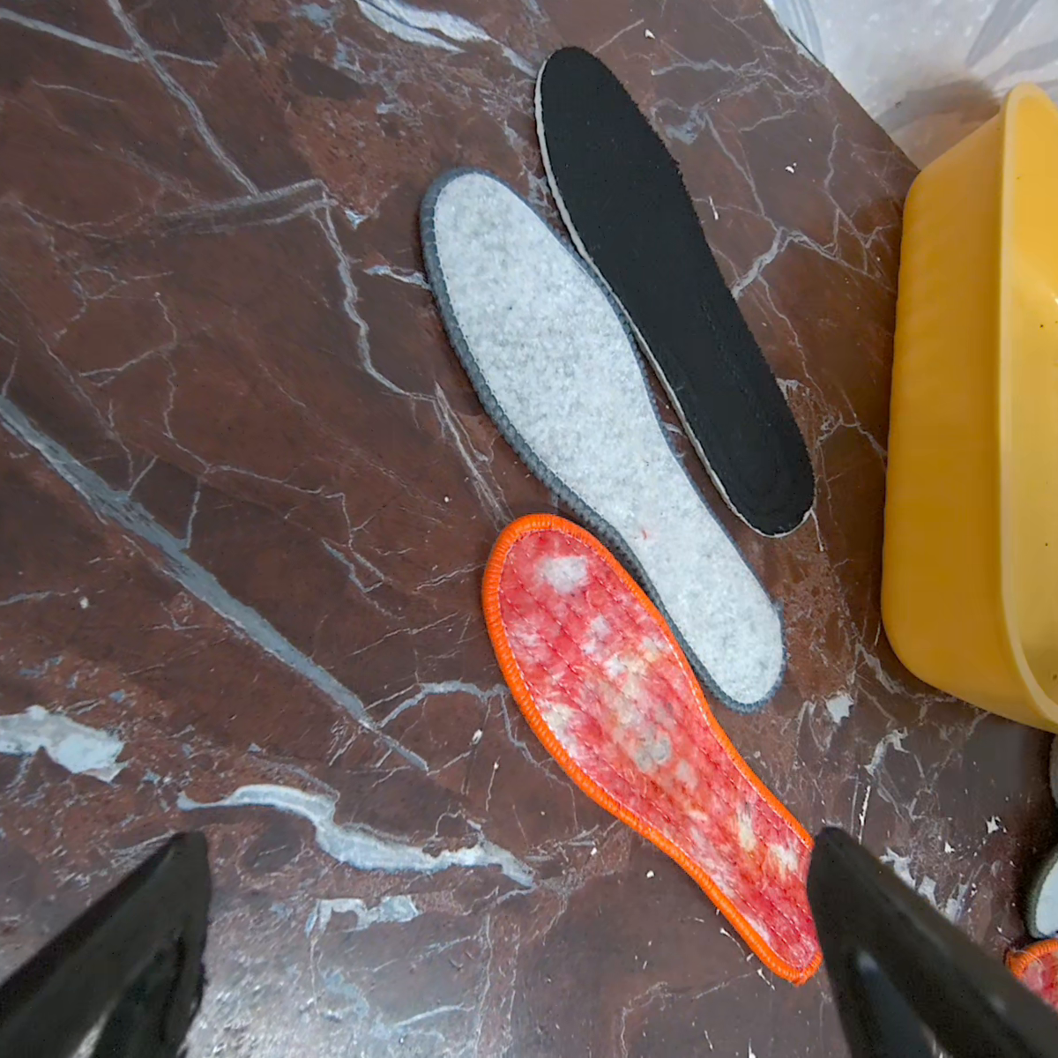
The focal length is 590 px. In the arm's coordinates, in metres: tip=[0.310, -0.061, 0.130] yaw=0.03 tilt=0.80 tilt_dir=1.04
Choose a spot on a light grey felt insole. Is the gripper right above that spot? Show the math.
Light grey felt insole: at (596, 430)
Where the gripper would land: (342, 749)
Offset right in the picture ≈ 0.101 m
Offset up in the picture ≈ 0.117 m
Picture right, in the arm's axes = (cos(yaw), sin(yaw)) = (cos(0.03), sin(0.03)) = (1.000, 0.030)
Picture up, in the arm's axes = (-sin(yaw), cos(yaw)) = (-0.030, 1.000)
Move = offset right × picture right + offset up × picture up = 0.101 × (1.000, 0.030) + 0.117 × (-0.030, 1.000) = (0.097, 0.120) m
Goal = tip + move = (0.310, -0.061) + (0.097, 0.120) = (0.407, 0.059) m
Length of the move = √(0.097² + 0.120²) = 0.154 m
Lined up (within 0.02 m)? 0.154 ≥ 0.02, so no
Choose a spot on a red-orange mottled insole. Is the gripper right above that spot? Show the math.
Red-orange mottled insole: at (641, 722)
Where the gripper would land: (342, 749)
Offset right in the picture ≈ 0.121 m
Offset up in the picture ≈ 0.002 m
Picture right, in the arm's axes = (cos(yaw), sin(yaw)) = (cos(0.03), sin(0.03)) = (1.000, 0.030)
Picture up, in the arm's axes = (-sin(yaw), cos(yaw)) = (-0.030, 1.000)
Move = offset right × picture right + offset up × picture up = 0.121 × (1.000, 0.030) + 0.002 × (-0.030, 1.000) = (0.121, 0.006) m
Goal = tip + move = (0.310, -0.061) + (0.121, 0.006) = (0.431, -0.055) m
Length of the move = √(0.121² + 0.006²) = 0.121 m
Lined up (within 0.02 m)? 0.121 ≥ 0.02, so no
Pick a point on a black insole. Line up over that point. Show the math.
Black insole: at (668, 282)
Where the gripper would land: (342, 749)
Offset right in the picture ≈ 0.144 m
Offset up in the picture ≈ 0.193 m
Picture right, in the arm's axes = (cos(yaw), sin(yaw)) = (cos(0.03), sin(0.03)) = (1.000, 0.030)
Picture up, in the arm's axes = (-sin(yaw), cos(yaw)) = (-0.030, 1.000)
Move = offset right × picture right + offset up × picture up = 0.144 × (1.000, 0.030) + 0.193 × (-0.030, 1.000) = (0.138, 0.197) m
Goal = tip + move = (0.310, -0.061) + (0.138, 0.197) = (0.448, 0.136) m
Length of the move = √(0.138² + 0.197²) = 0.241 m
Lined up before moving (within 0.02 m)? 0.241 ≥ 0.02, so no
